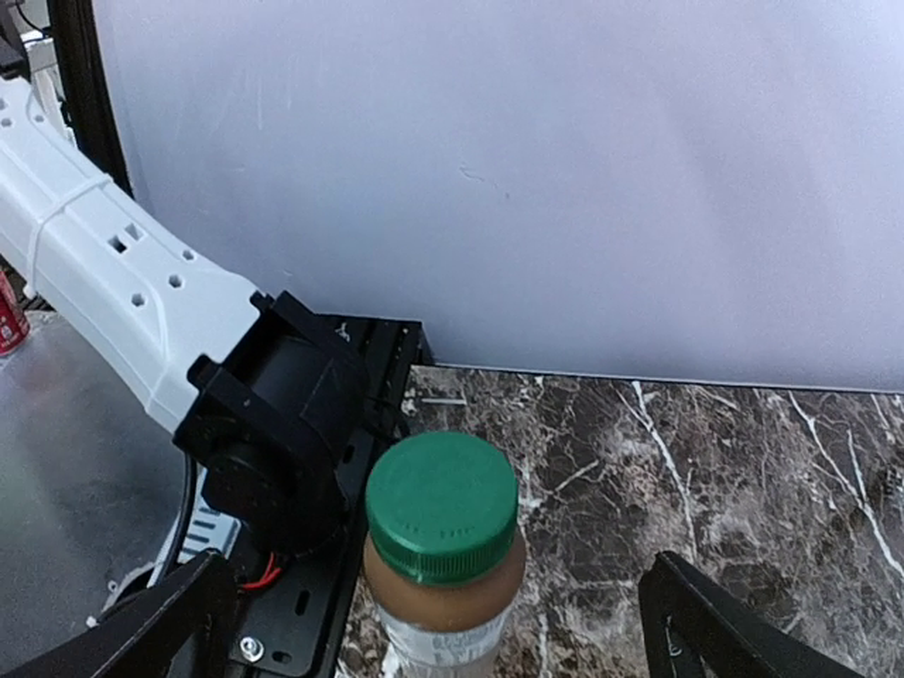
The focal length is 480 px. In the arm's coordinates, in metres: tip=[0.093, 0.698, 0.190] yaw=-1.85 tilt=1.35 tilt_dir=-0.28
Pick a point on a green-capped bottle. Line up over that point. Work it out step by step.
Green-capped bottle: at (439, 558)
Spot straight below the gripper: (439, 655)
Gap right in the image ≈ 0.000 m
Gap up in the image ≈ 0.012 m
Image right, in the arm's axes = (cos(yaw), sin(yaw)) = (cos(-1.85), sin(-1.85)) = (-0.276, -0.961)
Image up, in the arm's axes = (-sin(yaw), cos(yaw)) = (0.961, -0.276)
Move = gap right * image right + gap up * image up = 0.000 * (-0.276, -0.961) + 0.012 * (0.961, -0.276) = (0.012, -0.003) m
Target = tip + move = (0.093, 0.698) + (0.012, -0.003) = (0.105, 0.695) m
Distance to move = sqrt(0.012^2 + (-0.003)^2) = 0.012 m
Lined up already (within 0.02 m)? 0.012 < 0.02, so yes
